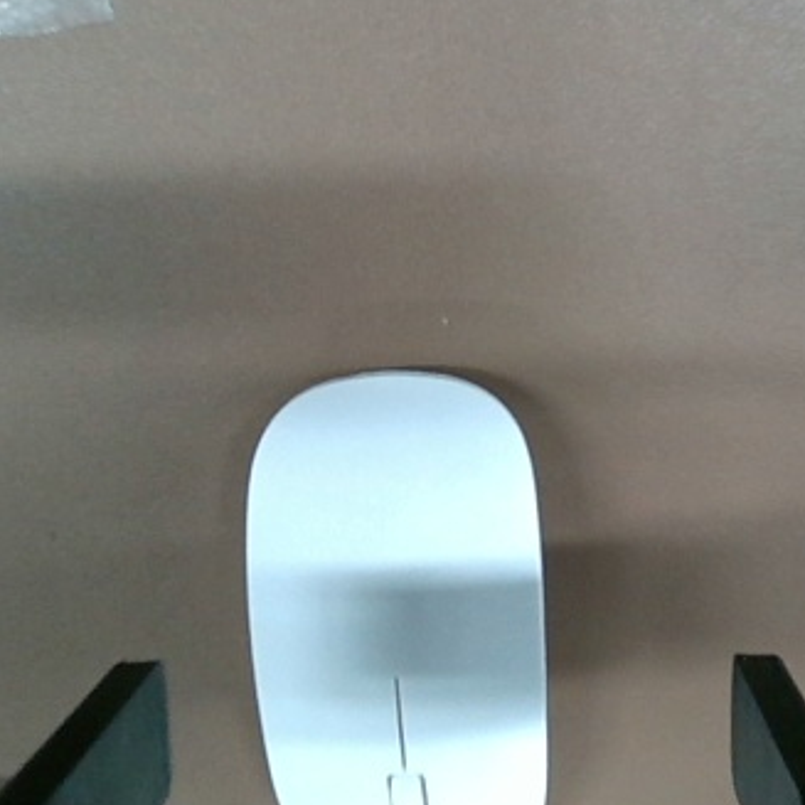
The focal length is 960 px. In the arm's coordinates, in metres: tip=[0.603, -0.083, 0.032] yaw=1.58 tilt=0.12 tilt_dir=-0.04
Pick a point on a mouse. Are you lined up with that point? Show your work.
Mouse: at (395, 564)
Where the gripper would land: (462, 612)
Gap right in the picture ≈ -0.013 m
Gap up in the picture ≈ 0.010 m
Picture right, in the arm's axes = (cos(yaw), sin(yaw)) = (cos(1.58), sin(1.58)) = (-0.009, 1.000)
Picture up, in the arm's axes = (-sin(yaw), cos(yaw)) = (-1.000, -0.009)
Move = gap right × picture right + gap up × picture up = -0.013 × (-0.009, 1.000) + 0.010 × (-1.000, -0.009) = (-0.010, -0.013) m
New position = tip + move = (0.603, -0.083) + (-0.010, -0.013) = (0.593, -0.096) m
Distance to move = √((-0.010)² + (-0.013)²) = 0.016 m
Lined up (within 0.02 m)? 0.016 < 0.02, so yes
